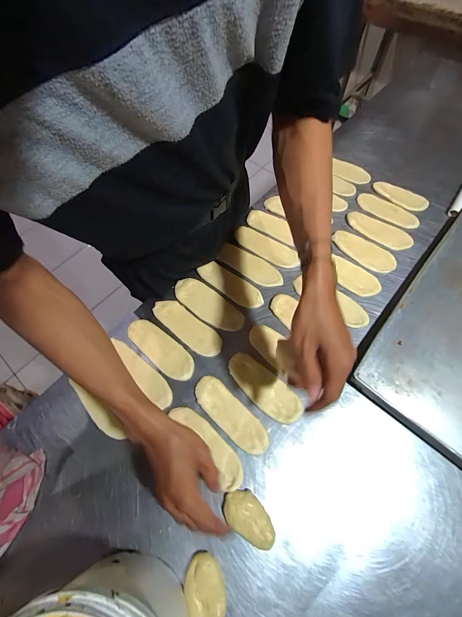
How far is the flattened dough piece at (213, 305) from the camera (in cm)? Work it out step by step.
Endpoints: (178, 282), (239, 330)
Real size ≈ 16.6 cm
Size in pixels = sqrt((239 - 178)^2 + (330 - 282)^2) = 78 px
Focal length ≈ 260 px
Distance from the camera = focal length * real size / size in pixels = 260 * 16.6 / 78 = 55.3 cm
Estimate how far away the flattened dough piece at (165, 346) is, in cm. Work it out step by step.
Endpoints: (133, 321), (190, 378)
Real size ≈ 15.8 cm
Size in pixels = sqrt((190 - 133)^2 + (378 - 321)^2) = 81 px
Distance from the camera = focal length * real size / size in pixels = 260 * 15.8 / 81 = 50.7 cm
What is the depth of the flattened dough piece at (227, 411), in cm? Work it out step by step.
Endpoints: (198, 382), (265, 451)
Real size ≈ 17.0 cm
Size in pixels = sqrt((265 - 198)^2 + (451 - 382)^2) = 96 px
Distance from the camera = focal length * real size / size in pixels = 260 * 17.0 / 96 = 46.0 cm
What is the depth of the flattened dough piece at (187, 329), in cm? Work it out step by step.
Endpoints: (155, 303), (220, 352)
Real size ≈ 16.7 cm
Size in pixels = sqrt((220 - 155)^2 + (352 - 303)^2) = 81 px
Distance from the camera = focal length * real size / size in pixels = 260 * 16.7 / 81 = 53.6 cm
